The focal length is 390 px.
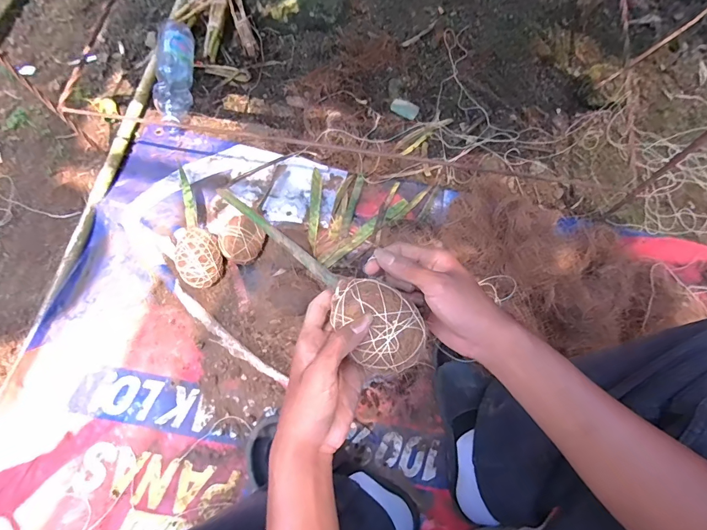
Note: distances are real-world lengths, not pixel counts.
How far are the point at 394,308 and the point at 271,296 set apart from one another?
342mm

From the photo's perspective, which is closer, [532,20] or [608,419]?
[608,419]

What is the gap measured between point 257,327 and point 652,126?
2.847 feet

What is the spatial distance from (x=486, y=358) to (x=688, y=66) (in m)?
0.963

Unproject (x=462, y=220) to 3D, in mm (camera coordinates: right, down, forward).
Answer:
(172, -70, 611)

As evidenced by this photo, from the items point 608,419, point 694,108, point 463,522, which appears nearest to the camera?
point 608,419

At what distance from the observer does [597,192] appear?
721mm

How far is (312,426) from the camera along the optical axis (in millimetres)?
285

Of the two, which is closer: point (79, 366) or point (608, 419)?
point (608, 419)

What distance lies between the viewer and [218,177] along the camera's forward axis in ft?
2.426

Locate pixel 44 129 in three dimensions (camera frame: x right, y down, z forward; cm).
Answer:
(-61.3, -27.0, 78.9)

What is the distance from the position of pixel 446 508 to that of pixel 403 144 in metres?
0.619

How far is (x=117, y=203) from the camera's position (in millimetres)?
708

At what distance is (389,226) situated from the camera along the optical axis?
65.7 cm

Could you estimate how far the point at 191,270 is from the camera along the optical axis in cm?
61.9

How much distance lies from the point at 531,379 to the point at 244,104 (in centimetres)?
74.5

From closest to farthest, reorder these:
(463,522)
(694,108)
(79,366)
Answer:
1. (463,522)
2. (79,366)
3. (694,108)

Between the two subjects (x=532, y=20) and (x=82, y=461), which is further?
(x=532, y=20)

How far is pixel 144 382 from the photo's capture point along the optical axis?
61.9 cm

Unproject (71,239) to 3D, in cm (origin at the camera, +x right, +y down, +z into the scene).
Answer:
(-48.5, -4.3, 68.3)

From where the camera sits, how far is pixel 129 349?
0.637 meters

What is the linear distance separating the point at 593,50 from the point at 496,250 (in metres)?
0.591

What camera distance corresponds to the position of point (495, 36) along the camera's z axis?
2.749 feet
